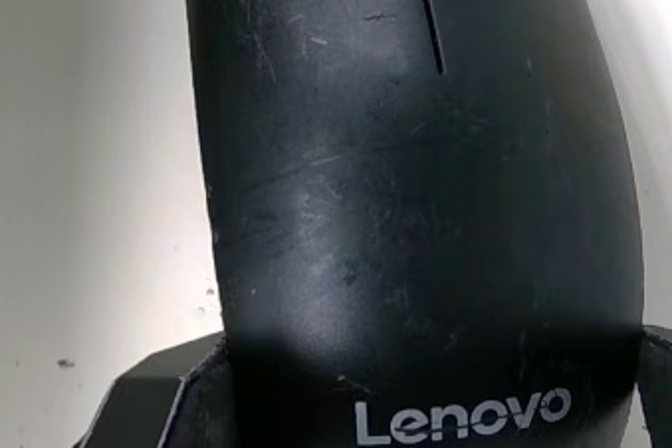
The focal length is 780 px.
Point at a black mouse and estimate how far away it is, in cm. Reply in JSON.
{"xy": [415, 155], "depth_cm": 9.9}
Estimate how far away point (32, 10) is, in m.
0.144
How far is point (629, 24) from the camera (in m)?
0.151
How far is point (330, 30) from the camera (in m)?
0.104
